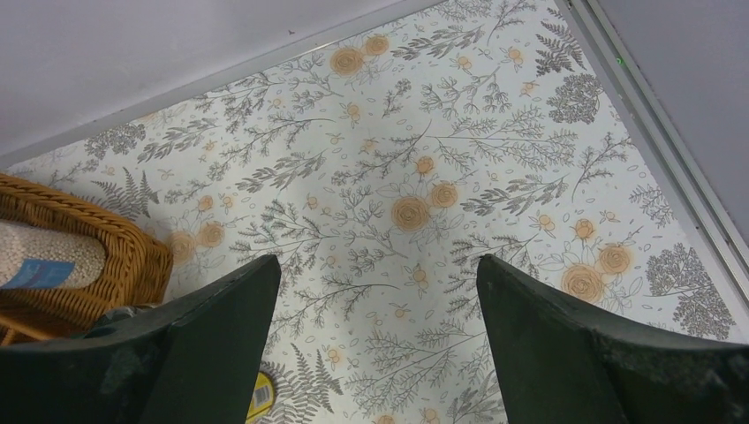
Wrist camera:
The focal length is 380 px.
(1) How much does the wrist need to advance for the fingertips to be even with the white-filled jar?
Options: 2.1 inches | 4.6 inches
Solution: 4.6 inches
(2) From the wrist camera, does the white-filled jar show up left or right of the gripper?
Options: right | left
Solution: left
